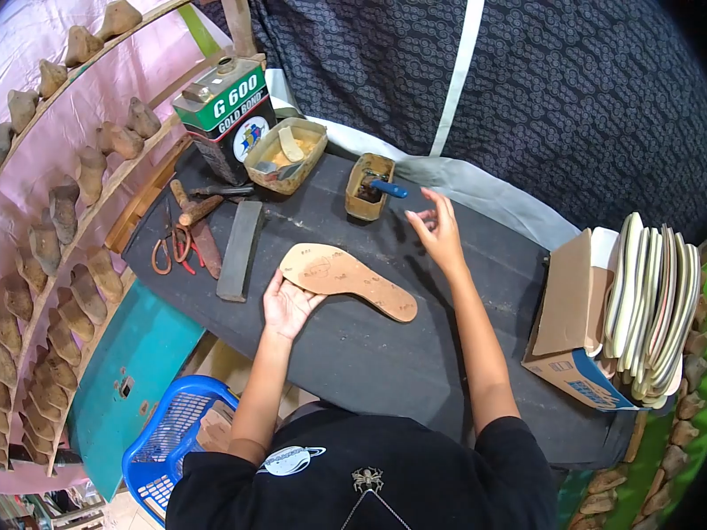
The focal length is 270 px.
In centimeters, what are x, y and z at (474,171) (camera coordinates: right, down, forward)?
(34.5, -26.3, 68.4)

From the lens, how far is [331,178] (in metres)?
0.576

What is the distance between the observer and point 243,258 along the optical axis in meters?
0.460

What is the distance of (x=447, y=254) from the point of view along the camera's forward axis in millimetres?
395

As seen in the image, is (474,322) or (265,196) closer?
(474,322)

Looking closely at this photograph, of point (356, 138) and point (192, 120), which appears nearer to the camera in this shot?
point (192, 120)

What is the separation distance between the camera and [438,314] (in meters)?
0.473

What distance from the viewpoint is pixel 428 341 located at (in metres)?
0.454

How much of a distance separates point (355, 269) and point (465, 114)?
1.484 ft

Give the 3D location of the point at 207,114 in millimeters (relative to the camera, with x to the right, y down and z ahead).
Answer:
(-245, -262, 368)

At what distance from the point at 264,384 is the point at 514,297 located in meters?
0.511

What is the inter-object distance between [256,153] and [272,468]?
1.845 ft

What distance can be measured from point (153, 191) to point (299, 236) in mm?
429

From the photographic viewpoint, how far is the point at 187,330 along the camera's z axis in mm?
678

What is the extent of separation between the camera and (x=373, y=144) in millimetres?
706

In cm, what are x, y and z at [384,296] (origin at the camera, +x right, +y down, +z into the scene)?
(5.2, 5.2, 45.0)

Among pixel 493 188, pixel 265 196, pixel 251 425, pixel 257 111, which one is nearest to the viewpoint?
pixel 251 425

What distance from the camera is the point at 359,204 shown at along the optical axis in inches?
19.36

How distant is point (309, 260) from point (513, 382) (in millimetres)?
448

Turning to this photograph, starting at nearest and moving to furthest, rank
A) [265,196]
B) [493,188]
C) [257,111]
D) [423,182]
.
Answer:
[257,111] < [265,196] < [493,188] < [423,182]

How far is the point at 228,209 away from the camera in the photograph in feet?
1.791

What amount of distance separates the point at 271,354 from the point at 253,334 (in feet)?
0.214

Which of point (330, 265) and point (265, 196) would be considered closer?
point (330, 265)
